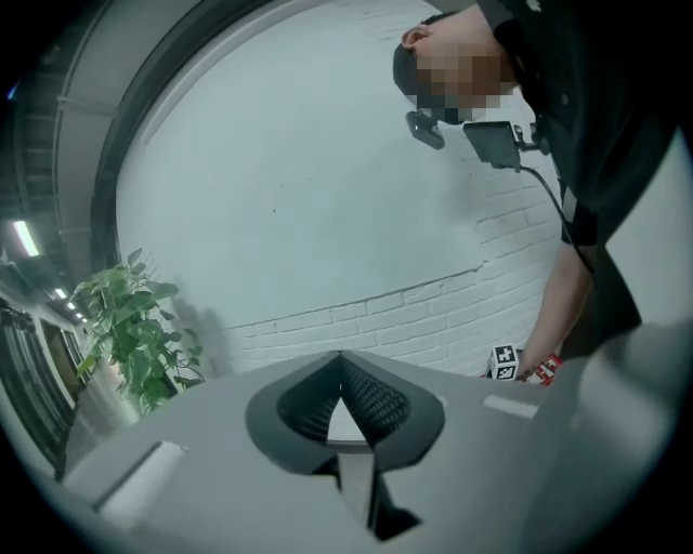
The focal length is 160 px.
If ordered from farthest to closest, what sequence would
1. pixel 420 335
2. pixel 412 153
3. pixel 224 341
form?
pixel 224 341 > pixel 420 335 > pixel 412 153

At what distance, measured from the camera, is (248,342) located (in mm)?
670

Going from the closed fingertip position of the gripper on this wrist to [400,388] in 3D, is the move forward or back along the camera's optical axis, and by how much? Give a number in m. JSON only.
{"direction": "back", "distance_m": 0.047}

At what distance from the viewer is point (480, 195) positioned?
37.7cm

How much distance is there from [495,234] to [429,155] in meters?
0.310

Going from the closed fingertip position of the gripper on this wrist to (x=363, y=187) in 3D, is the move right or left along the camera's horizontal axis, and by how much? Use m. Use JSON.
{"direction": "right", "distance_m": 0.045}

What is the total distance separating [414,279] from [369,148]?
0.416 m

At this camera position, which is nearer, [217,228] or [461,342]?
[461,342]

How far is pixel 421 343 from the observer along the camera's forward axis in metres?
0.497

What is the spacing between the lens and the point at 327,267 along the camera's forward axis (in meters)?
0.513

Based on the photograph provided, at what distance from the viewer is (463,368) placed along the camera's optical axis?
1.557 ft

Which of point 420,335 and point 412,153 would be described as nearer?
point 412,153

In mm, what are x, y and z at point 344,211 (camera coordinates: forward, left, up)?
(466, 1, 191)

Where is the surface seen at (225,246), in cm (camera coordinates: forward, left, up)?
(58.3, 49.1, 12.2)

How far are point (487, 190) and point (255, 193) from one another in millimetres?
768

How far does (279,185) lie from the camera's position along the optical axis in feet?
1.594

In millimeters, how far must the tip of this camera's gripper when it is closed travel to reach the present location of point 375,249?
394

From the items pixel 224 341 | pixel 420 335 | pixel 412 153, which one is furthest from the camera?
pixel 224 341

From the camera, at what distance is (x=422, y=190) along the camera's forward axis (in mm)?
411

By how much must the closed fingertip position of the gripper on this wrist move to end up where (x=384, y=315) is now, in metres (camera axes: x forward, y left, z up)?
(0.398, -0.120, -0.074)

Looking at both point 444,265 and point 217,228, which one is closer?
point 444,265

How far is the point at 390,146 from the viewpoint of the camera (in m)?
0.400

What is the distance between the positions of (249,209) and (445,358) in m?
0.883

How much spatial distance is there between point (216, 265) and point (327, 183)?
592 mm

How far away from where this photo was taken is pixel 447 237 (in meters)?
0.423

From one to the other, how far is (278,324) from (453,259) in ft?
2.138

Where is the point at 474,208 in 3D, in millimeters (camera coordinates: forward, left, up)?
(389, -383, 200)
